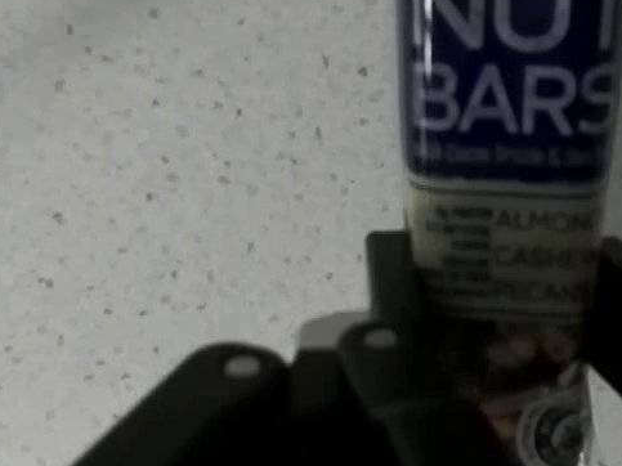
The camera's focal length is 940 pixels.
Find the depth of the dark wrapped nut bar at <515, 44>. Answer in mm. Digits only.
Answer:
127
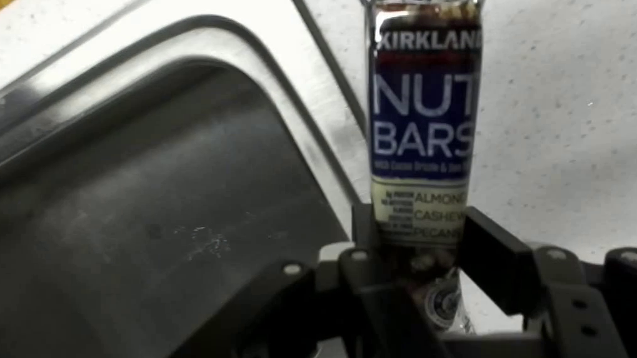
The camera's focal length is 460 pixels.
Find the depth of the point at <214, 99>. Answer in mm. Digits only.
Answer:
426
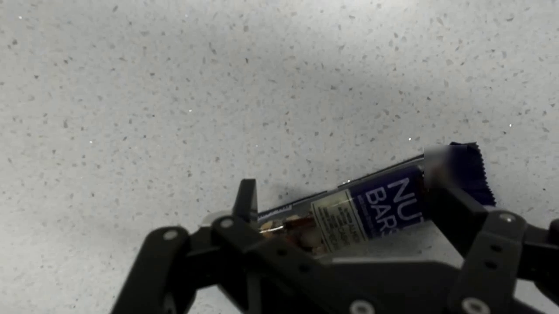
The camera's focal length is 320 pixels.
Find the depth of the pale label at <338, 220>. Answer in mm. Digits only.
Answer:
178
